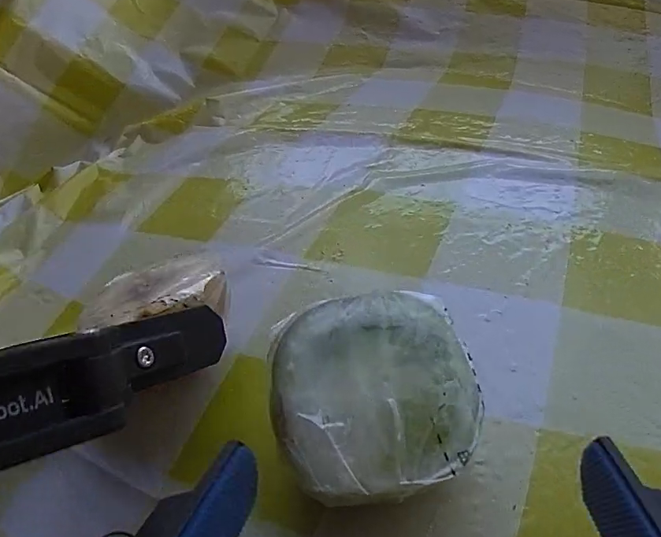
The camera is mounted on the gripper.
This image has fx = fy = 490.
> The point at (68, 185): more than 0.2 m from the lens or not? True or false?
true
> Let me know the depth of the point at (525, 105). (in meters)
0.315 m
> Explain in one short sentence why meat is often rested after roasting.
Resting lets the juices settle back through the meat so that fewer run out when it is cut.
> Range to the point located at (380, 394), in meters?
0.123 m
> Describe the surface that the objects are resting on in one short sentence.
The objects rest on a shiny, wrinkled tablecloth with yellow-green and white checks.
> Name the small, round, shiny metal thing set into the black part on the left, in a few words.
A metal screw
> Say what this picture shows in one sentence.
A pale green, rounded item in clear plastic wrap sits between two dark gripper fingertips on a checked covering, with another wrapped item partly hidden behind a black robot part on the left.
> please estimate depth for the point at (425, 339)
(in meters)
0.132 m
